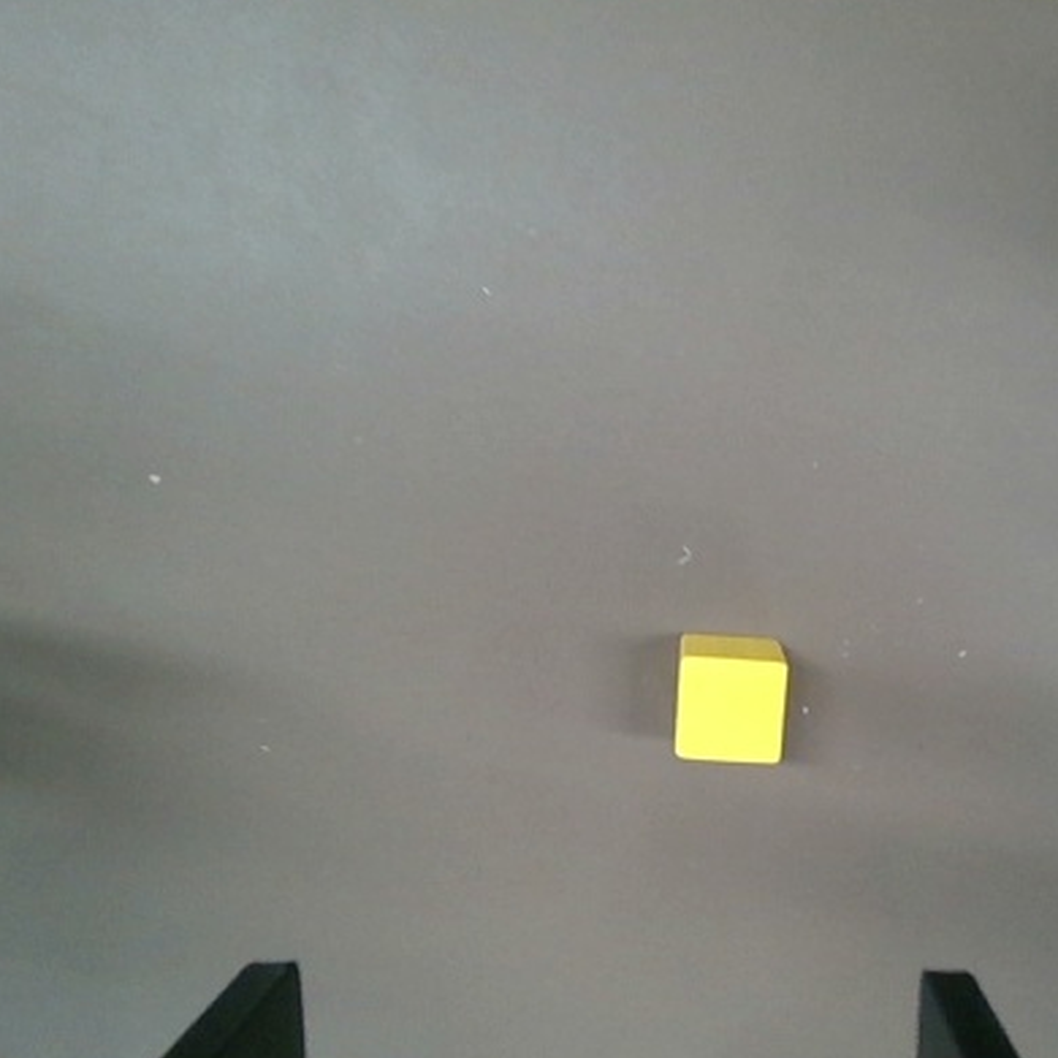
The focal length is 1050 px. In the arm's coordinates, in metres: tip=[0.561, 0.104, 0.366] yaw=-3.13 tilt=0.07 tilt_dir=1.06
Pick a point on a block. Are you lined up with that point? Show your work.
Block: at (731, 701)
Going straight down, the gripper lands at: (686, 605)
Offset right in the image: about 0.021 m
Offset up in the image: about -0.036 m
Image right, in the arm's axes = (cos(yaw), sin(yaw)) = (cos(-3.13), sin(-3.13)) = (-1.000, -0.012)
Image up, in the arm's axes = (-sin(yaw), cos(yaw)) = (0.012, -1.000)
Move = offset right * image right + offset up * image up = 0.021 * (-1.000, -0.012) + (-0.036) * (0.012, -1.000) = (-0.021, 0.036) m
Target = tip + move = (0.561, 0.104) + (-0.021, 0.036) = (0.540, 0.140) m
Distance to move = sqrt((-0.021)^2 + 0.036^2) = 0.042 m
Lined up (within 0.02 m)? 0.042 >= 0.02, so no
